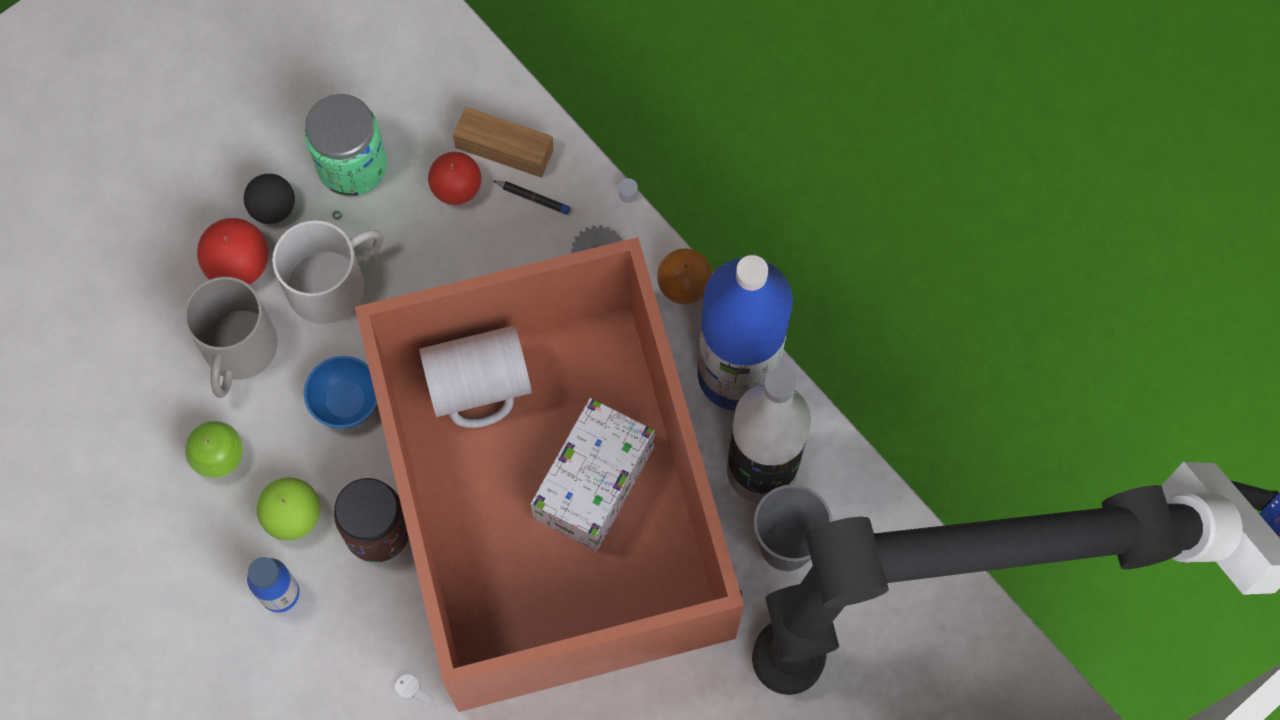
Operator: Give the depth of the ball at 269,198 relative to the camera.
Robot: It's 2.2 metres away.
Operator: what is distance of the pen at 534,197 to the camera
Robot: I'd estimate 2.3 metres.
Operator: Check whether the distance from the camera to the key at 412,690 exceeds 5 metres.
Robot: no
Operator: Tell me the distance from the viewpoint to the jar at 371,520.
Robot: The jar at 371,520 sits about 2.1 metres away.
Operator: What distance is pixel 676,386 from the camera at?
Robot: I'd estimate 2.0 metres.
Operator: How far does the camera sit from pixel 1040,95?
Robot: Roughly 3.0 metres.
Operator: What's the length of the vector from pixel 434,568 to the ball at 269,198?
Robot: Best guess: 0.5 metres.
Operator: For this image, determine the depth of pixel 478,705.
Robot: The depth is 2.1 metres.
